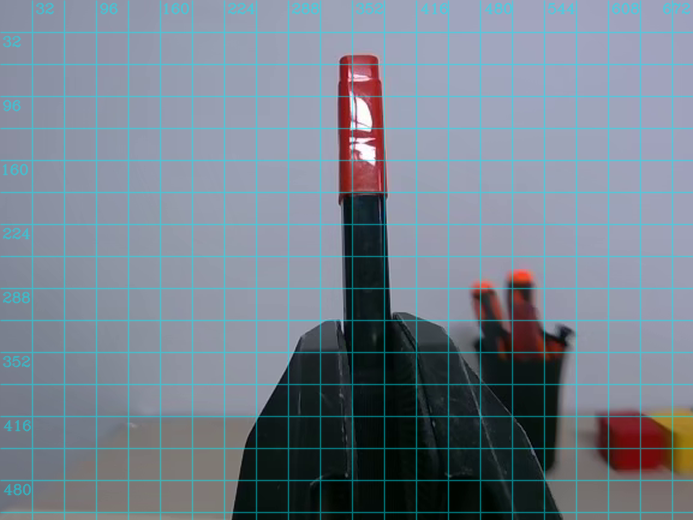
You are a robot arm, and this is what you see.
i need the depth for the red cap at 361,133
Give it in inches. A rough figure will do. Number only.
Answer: 4
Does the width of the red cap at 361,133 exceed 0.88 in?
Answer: no
